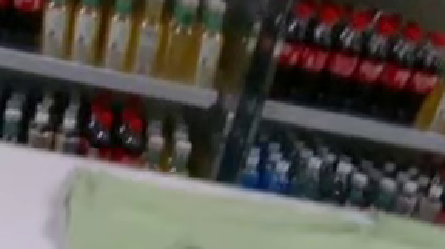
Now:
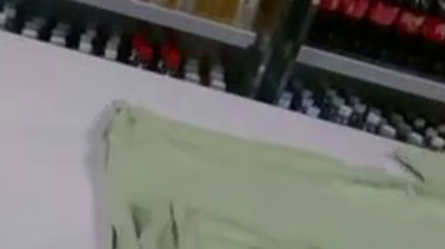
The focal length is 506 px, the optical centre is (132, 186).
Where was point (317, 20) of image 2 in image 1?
[279, 75]
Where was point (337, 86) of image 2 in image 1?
[305, 138]
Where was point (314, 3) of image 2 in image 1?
[274, 59]
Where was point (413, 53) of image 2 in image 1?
[376, 100]
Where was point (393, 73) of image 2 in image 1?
[359, 122]
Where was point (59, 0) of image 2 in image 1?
[11, 72]
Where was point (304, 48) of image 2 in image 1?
[268, 103]
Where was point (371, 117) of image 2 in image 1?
[341, 166]
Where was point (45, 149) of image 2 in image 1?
out of view
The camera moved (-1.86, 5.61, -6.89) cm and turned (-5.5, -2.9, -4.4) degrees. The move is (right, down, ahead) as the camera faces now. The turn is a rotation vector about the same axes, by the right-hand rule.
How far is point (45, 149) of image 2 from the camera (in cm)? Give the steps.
In image 1: out of view, so can't triangulate
Depth ≈ 40.8 cm
